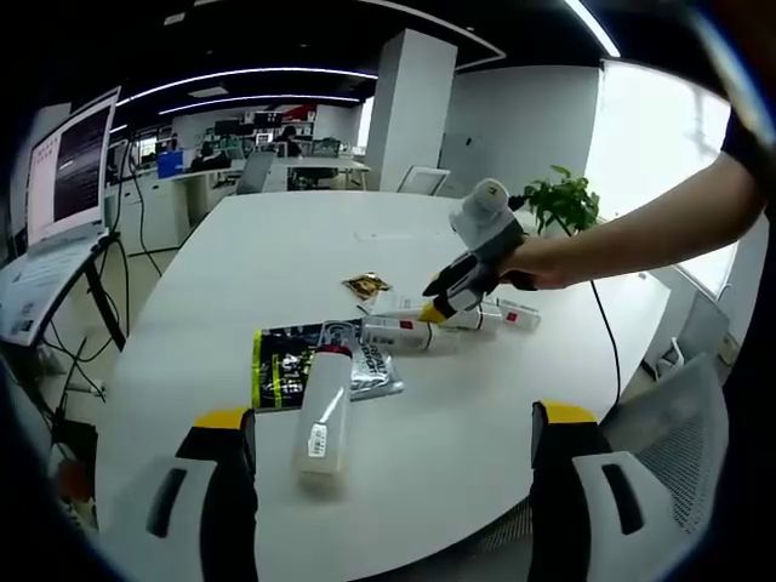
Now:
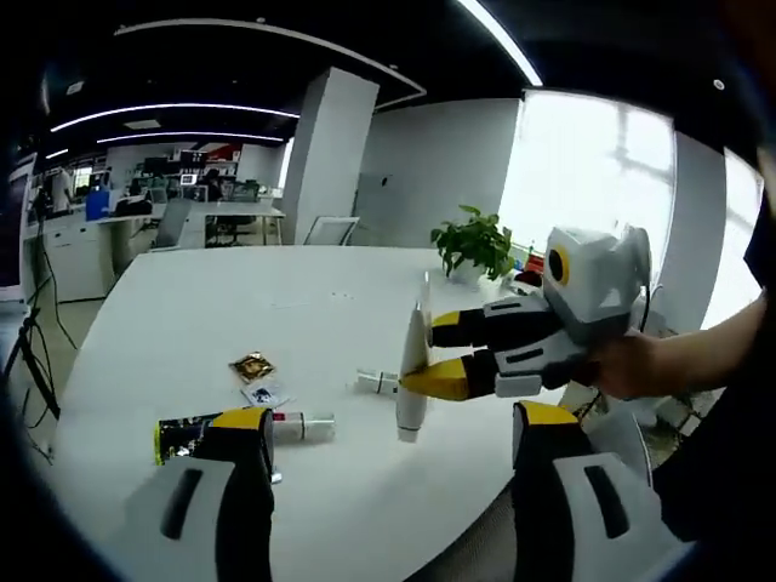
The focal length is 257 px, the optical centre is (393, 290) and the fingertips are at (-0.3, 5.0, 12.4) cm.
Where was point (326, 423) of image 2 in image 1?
[451, 336]
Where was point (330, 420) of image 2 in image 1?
[455, 333]
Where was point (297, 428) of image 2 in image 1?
[424, 337]
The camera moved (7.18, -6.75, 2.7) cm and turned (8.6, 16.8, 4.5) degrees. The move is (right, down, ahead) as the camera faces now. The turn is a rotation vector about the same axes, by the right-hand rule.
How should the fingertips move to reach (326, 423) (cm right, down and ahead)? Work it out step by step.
In image 1: (451, 336)
Lens distortion: too large to triangulate
Depth ≈ 28.1 cm
Right of the camera ≈ -8.4 cm
Down from the camera ≈ 16.7 cm
Offset = (right, down, depth) - fingertips = (-8.4, 16.7, 28.1) - (-0.3, 5.0, 12.4) = (-8.1, 11.7, 15.7) cm
Between the fingers? no
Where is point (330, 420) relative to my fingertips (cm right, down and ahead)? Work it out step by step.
In image 1: (455, 333)
Lens distortion: too large to triangulate
Depth ≈ 28.6 cm
Right of the camera ≈ -8.0 cm
Down from the camera ≈ 16.3 cm
Offset = (right, down, depth) - fingertips = (-8.0, 16.3, 28.6) - (-0.3, 5.0, 12.4) = (-7.7, 11.3, 16.2) cm
Between the fingers? no
